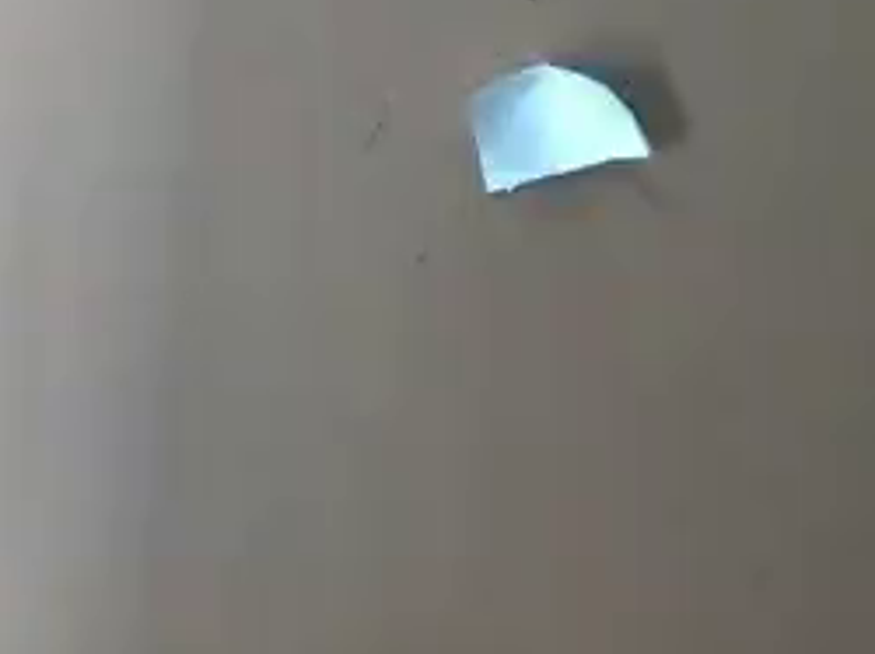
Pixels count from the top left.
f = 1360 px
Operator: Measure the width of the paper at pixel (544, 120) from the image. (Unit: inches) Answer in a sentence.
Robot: Edge to edge, the paper at pixel (544, 120) spans 2.4 in.
